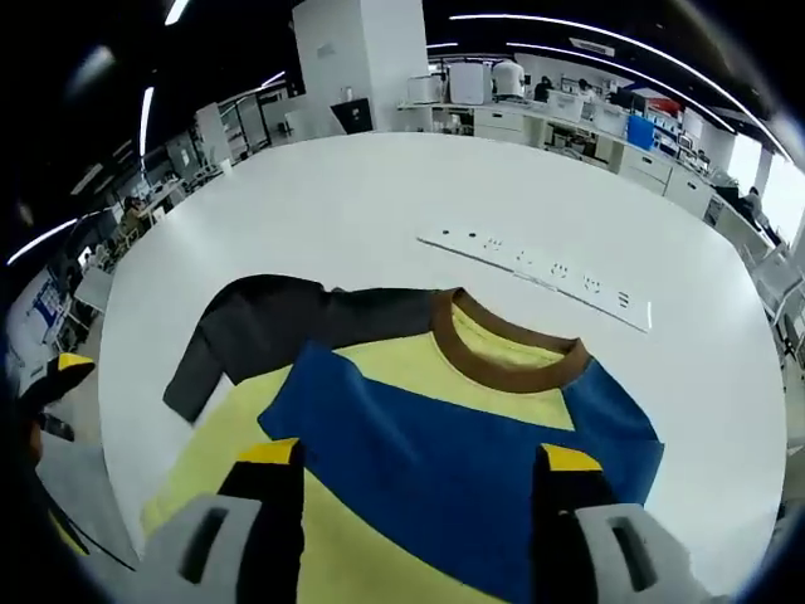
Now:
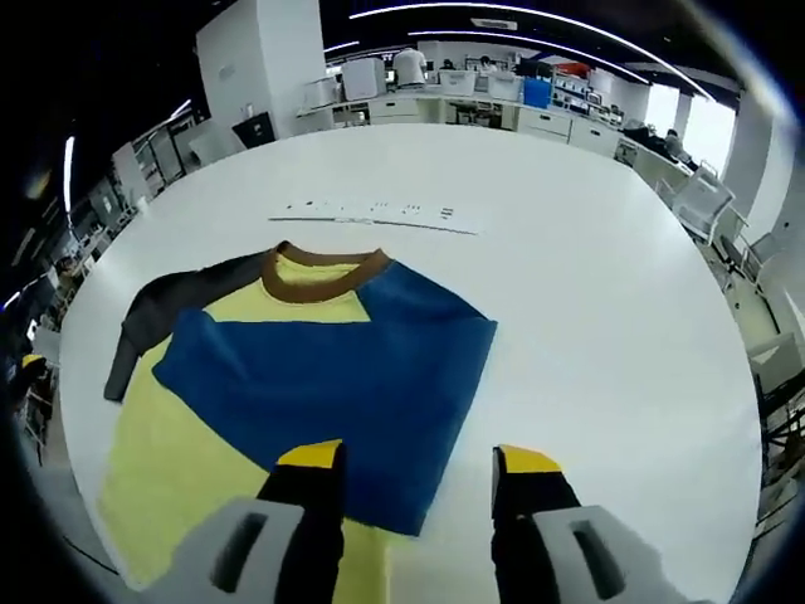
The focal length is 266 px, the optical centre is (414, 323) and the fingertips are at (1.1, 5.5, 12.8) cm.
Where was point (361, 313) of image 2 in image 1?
[566, 420]
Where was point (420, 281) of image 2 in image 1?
[618, 391]
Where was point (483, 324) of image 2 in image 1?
[657, 447]
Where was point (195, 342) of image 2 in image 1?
[333, 399]
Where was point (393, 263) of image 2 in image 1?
[592, 361]
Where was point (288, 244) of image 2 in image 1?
[465, 294]
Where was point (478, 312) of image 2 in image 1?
[655, 434]
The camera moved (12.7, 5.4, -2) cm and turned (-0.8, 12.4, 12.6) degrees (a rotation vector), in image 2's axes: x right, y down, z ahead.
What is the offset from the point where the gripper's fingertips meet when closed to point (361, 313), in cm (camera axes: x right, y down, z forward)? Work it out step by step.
In image 1: (566, 420)
Lens distortion: too large to triangulate
Estimated depth ≈ 20.3 cm
Right of the camera = (x - centre x) · depth / focal length = (361 - 414) · 20.3 / 266 = -4.0 cm
Down from the camera = (y - centre y) · depth / focal length = (313 - 323) · 20.3 / 266 = -0.8 cm
From the fingertips = (right, down, depth) - fingertips = (-4.0, -0.8, 20.3) - (1.1, 5.5, 12.8) = (-5.1, -6.3, 7.5) cm
Between the fingers? no
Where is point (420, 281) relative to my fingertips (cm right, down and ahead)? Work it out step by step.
In image 1: (618, 391)
Lens distortion: too large to triangulate
Estimated depth ≈ 21.6 cm
Right of the camera = (x - centre x) · depth / focal length = (420 - 414) · 21.6 / 266 = 0.5 cm
Down from the camera = (y - centre y) · depth / focal length = (281 - 323) · 21.6 / 266 = -3.4 cm
From the fingertips = (right, down, depth) - fingertips = (0.5, -3.4, 21.6) - (1.1, 5.5, 12.8) = (-0.6, -8.9, 8.8) cm
Between the fingers? no
